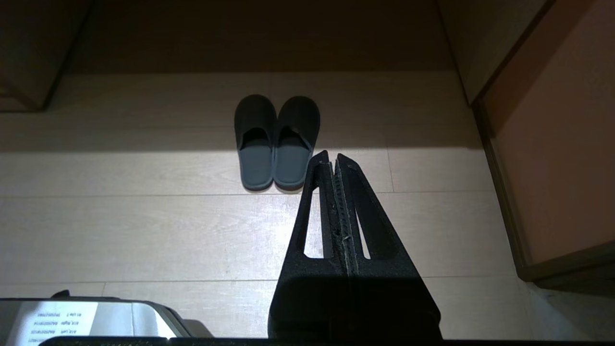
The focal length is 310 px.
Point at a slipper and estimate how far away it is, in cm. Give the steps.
Pixel: (255, 112)
Endpoints: (236, 142), (273, 142)
Span in the image = 273 - 236 = 37 px
Actual span ≈ 9.2 cm
Depth = focal length × actual span / span in the image = 310 × 9.2 / 37 = 77.1 cm
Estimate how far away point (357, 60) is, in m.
0.929
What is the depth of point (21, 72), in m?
0.769
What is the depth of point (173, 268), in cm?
66.2
